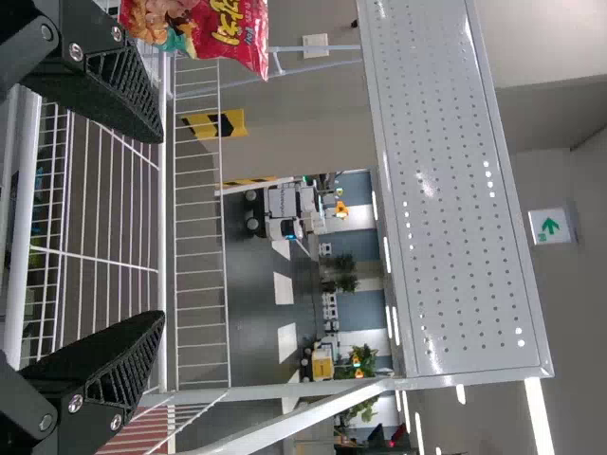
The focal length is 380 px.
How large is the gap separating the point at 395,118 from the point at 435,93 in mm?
76

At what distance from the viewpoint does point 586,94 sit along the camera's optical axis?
5.561 feet

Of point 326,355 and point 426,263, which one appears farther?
point 326,355

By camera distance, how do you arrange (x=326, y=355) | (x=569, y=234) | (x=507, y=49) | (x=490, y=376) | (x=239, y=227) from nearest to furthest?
1. (x=490, y=376)
2. (x=507, y=49)
3. (x=569, y=234)
4. (x=239, y=227)
5. (x=326, y=355)

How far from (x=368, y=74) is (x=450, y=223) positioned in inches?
10.67

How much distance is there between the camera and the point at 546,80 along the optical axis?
159.0 cm

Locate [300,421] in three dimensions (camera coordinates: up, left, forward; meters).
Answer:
(-0.198, 0.008, 0.375)

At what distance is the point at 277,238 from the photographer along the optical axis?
4.65 m

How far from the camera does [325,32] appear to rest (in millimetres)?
1773

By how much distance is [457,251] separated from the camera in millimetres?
529

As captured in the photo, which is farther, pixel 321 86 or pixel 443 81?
pixel 321 86

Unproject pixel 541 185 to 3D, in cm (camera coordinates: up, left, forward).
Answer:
(25.6, -149.2, 237.1)

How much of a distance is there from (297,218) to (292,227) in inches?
4.74

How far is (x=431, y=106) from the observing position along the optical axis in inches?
22.80

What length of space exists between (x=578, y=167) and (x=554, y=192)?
0.20 m

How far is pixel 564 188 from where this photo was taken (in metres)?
2.34

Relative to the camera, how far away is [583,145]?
87.32 inches

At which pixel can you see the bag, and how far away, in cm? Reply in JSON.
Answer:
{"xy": [205, 26], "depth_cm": 57.2}
